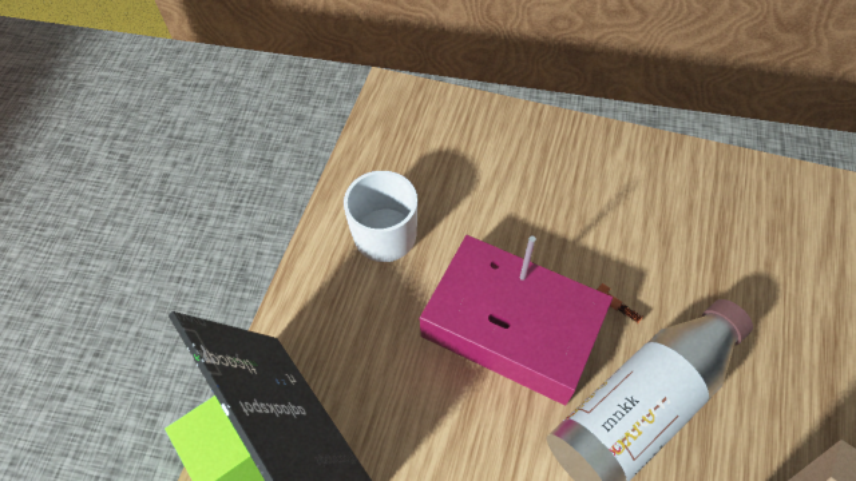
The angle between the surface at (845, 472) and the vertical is 70°.
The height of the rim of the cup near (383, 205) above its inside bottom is 4.7 cm.
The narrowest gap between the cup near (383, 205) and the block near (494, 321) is 3.8 cm.
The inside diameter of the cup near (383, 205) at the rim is 4.8 cm.
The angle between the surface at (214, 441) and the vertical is 90°.
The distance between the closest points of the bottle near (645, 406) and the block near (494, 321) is 0.8 cm.
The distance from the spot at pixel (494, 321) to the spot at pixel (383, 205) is 13.5 cm.
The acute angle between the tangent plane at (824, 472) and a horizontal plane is 90°.
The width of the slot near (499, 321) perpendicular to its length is 0.7 cm.
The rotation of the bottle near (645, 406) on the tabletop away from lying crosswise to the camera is 40°.
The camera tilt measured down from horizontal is 60°.
